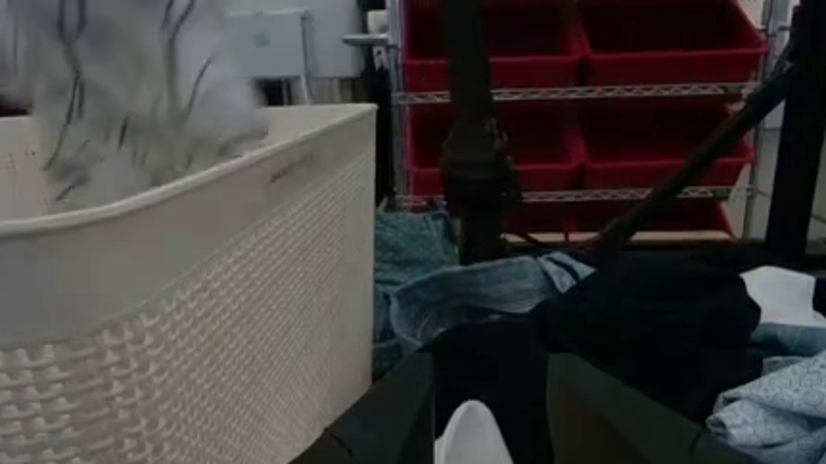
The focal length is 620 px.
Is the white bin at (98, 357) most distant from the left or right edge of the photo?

right

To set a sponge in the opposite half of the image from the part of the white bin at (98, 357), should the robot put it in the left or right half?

right

